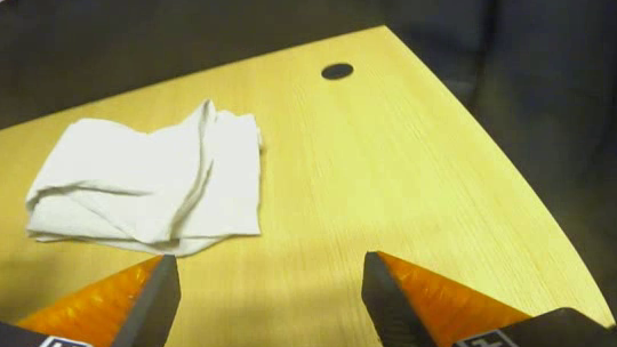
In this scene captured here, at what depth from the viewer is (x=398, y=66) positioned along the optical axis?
0.548m

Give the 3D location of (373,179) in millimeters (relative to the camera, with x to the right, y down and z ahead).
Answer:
(71, 9, 397)

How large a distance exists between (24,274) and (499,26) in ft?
2.920

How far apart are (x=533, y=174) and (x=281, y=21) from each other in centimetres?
61.6

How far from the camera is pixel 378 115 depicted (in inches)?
18.61

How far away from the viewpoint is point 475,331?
0.307ft

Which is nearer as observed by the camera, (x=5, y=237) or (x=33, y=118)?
(x=5, y=237)

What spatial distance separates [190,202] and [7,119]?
0.670m

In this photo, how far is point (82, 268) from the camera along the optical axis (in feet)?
1.229

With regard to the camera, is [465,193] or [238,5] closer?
[465,193]

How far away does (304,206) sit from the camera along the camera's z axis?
393 mm

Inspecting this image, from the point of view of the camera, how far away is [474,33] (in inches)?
24.15

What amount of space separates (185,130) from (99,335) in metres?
0.411

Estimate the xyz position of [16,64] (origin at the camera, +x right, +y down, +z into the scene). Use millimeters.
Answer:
(-601, -228, 547)

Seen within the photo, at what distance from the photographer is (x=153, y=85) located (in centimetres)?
68.4

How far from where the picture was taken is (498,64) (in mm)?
613

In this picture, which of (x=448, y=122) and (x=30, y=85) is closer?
(x=448, y=122)

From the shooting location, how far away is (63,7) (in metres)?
0.476

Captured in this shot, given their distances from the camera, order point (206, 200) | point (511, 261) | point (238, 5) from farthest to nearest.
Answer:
1. point (238, 5)
2. point (206, 200)
3. point (511, 261)

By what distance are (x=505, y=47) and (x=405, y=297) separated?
642mm

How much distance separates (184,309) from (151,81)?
0.547m

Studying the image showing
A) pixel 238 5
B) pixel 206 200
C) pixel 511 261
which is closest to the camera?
pixel 511 261

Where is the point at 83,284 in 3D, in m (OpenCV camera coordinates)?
(-0.252, 0.164, 0.357)
